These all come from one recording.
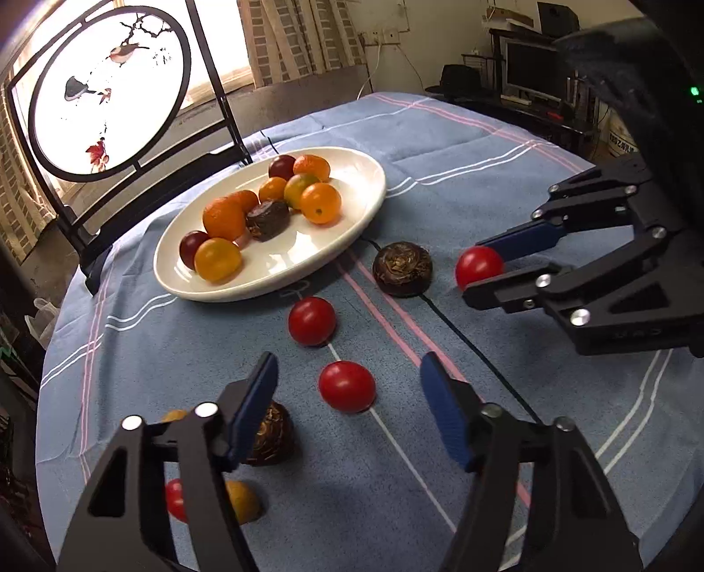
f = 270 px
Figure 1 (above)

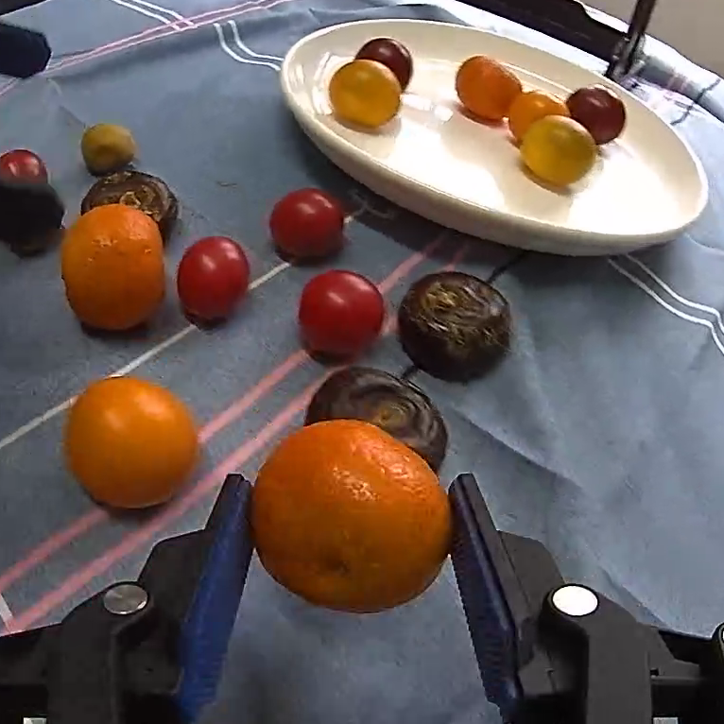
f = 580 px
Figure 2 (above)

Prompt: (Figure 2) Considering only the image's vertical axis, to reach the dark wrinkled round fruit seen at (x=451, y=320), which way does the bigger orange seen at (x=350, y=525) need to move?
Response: Up

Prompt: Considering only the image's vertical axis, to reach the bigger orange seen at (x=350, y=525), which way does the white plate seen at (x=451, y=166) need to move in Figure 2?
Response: Down

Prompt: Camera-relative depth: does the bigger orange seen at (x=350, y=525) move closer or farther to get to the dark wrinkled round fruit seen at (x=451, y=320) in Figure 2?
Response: Farther

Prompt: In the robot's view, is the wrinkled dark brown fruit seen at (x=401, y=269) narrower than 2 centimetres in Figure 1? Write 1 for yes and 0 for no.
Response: 0

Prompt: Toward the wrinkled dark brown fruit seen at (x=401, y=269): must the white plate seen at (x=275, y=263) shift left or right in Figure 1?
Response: Right

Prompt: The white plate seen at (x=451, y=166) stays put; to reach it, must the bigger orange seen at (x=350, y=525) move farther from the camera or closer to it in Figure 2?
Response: Farther

